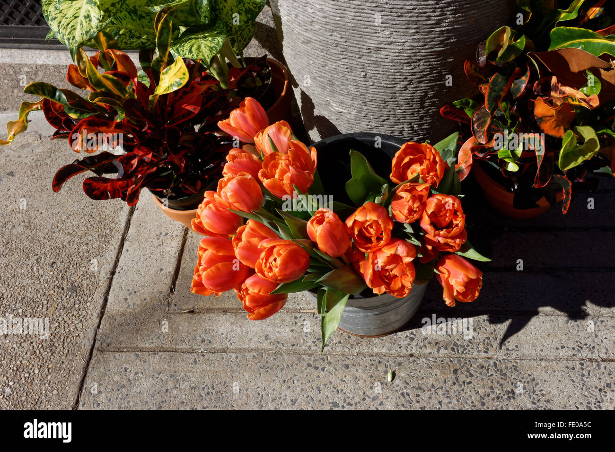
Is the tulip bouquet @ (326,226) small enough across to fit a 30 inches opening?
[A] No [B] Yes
B

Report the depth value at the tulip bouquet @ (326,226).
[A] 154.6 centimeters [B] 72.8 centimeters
B

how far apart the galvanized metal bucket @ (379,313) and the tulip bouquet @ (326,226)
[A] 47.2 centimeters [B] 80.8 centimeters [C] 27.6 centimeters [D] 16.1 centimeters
C

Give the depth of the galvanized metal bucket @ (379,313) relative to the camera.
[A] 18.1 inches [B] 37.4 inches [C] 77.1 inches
B

